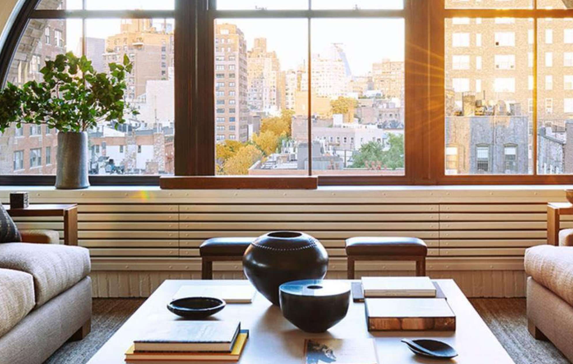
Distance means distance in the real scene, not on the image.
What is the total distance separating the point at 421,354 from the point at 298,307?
0.42 meters

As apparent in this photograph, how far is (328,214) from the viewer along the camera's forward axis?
4.54 metres

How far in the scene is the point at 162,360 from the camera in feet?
6.85

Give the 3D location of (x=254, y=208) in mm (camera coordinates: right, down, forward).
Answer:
(-215, 174, 4550)

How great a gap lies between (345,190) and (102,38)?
209 cm

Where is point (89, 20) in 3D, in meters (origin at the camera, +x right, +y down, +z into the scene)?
(-1.44, -1.18, 4.83)

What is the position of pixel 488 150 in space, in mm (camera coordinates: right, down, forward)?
(1473, -231, 4783)

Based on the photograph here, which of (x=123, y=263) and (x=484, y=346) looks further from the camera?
(x=123, y=263)

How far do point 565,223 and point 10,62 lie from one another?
13.5ft

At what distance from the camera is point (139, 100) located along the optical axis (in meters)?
4.86

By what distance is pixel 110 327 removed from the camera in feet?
13.1

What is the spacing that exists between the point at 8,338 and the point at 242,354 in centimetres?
127

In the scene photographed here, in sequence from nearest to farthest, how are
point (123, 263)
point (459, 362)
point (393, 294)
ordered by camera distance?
point (459, 362)
point (393, 294)
point (123, 263)

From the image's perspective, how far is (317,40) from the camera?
4.78 meters

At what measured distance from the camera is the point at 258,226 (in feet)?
15.0

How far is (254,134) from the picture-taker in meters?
4.85

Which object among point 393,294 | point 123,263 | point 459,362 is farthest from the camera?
point 123,263

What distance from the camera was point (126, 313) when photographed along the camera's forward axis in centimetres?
429

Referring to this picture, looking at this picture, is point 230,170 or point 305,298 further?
point 230,170

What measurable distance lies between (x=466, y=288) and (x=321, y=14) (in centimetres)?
220

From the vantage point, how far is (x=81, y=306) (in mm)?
3723

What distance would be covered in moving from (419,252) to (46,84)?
263 centimetres

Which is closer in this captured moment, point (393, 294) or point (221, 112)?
point (393, 294)
